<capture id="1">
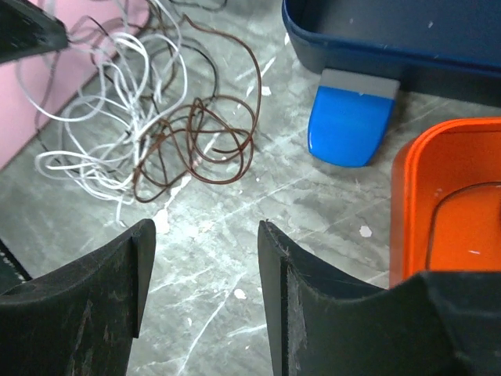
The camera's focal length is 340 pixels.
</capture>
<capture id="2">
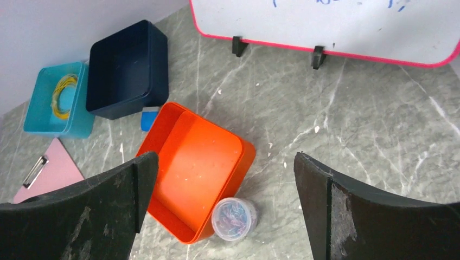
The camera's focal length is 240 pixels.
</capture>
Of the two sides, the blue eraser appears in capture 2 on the left.
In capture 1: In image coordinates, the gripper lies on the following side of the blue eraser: left.
